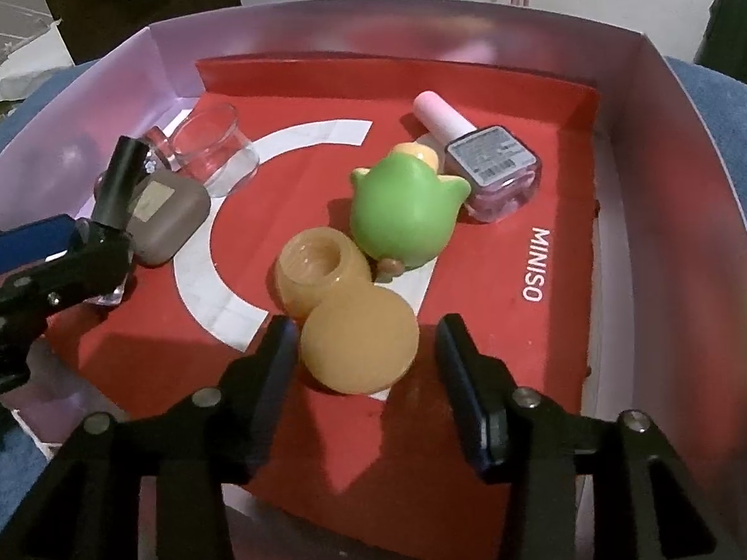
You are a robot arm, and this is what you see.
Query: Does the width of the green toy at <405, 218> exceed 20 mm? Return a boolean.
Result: True
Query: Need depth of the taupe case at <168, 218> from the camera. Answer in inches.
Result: 6.4 in.
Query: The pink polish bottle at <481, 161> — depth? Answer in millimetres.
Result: 151 mm.
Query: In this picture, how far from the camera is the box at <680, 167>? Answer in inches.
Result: 4.0 in.
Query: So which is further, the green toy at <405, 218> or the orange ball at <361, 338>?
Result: The green toy.
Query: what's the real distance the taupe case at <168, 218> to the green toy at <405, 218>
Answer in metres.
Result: 0.108 m.
